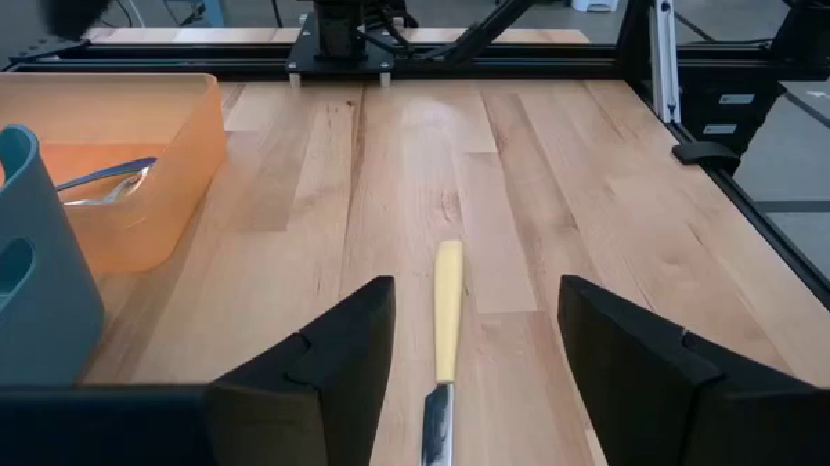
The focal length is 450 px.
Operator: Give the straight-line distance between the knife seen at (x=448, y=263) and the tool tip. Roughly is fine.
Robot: ~21 centimeters
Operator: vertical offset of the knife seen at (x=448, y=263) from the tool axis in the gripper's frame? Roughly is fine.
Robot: 8 centimeters down
